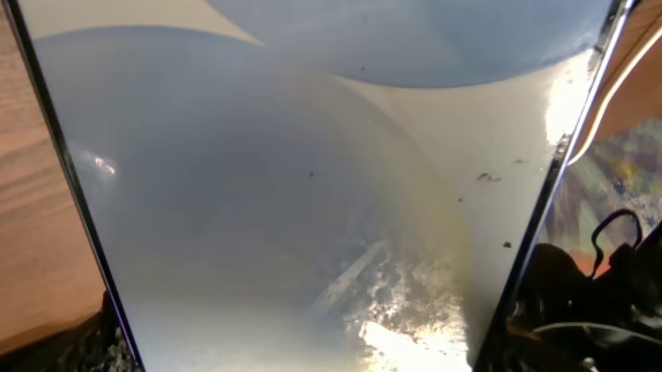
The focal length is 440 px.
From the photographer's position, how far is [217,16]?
0.05 metres

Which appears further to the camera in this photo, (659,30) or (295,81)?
(659,30)

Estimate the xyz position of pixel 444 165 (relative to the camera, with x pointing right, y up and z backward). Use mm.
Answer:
(16, 3, -64)

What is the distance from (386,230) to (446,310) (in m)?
0.02

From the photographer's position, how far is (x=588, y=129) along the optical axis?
1.932 feet

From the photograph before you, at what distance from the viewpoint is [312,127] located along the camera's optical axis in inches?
2.37

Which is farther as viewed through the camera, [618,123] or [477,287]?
[618,123]

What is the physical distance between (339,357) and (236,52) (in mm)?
63

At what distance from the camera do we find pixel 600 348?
0.38 m

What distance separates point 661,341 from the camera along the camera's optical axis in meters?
0.35

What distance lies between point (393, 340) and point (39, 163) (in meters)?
0.19

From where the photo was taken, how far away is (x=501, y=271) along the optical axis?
0.251 ft

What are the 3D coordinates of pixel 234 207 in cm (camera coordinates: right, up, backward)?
(-1.5, -0.3, -6.7)

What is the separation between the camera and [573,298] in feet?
1.34

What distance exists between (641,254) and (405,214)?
29.2 centimetres

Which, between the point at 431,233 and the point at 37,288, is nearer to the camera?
the point at 431,233

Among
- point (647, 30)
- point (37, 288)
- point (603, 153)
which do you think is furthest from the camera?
point (603, 153)

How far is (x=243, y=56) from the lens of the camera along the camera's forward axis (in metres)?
0.05

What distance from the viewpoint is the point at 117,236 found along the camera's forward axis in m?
0.07

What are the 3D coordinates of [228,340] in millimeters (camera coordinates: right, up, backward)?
(-20, -30, -85)

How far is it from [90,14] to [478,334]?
0.08 meters

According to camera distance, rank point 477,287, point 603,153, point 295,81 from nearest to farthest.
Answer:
point 295,81 < point 477,287 < point 603,153

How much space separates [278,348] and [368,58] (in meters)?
0.06
